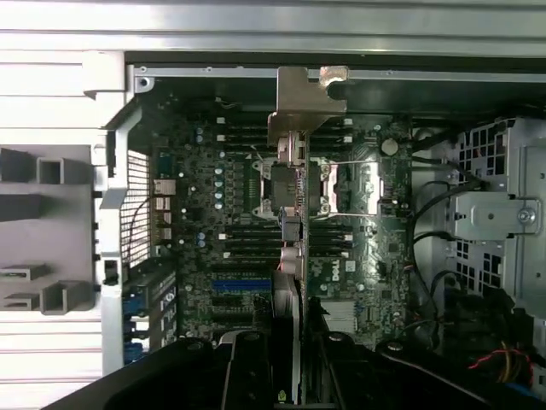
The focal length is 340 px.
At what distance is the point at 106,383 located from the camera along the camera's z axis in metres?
0.079

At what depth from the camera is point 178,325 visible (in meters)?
0.411

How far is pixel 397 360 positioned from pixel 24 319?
49.2cm

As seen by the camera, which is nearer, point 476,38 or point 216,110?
point 216,110

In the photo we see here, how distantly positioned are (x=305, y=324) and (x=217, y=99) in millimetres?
281

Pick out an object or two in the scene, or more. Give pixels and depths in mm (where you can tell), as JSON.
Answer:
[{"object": "gpu", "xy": [293, 248]}, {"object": "CPU socket", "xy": [328, 188], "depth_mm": 398}, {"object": "motherboard", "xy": [213, 196], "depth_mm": 404}]

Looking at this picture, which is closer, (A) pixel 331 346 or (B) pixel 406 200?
(A) pixel 331 346

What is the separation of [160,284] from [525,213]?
1.216 feet

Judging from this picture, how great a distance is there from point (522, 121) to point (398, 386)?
343 millimetres

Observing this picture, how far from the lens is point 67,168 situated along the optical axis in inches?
15.03

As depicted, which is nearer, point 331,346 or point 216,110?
point 331,346

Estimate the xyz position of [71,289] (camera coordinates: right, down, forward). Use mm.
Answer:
(-236, 94, 390)

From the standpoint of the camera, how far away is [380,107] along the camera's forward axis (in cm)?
36.8

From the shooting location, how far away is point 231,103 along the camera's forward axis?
37.3 cm

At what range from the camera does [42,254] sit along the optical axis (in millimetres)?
417

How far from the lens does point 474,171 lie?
385 mm

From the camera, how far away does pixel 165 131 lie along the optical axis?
0.382m

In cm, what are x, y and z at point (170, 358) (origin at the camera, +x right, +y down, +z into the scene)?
(-2.8, 4.1, 9.2)
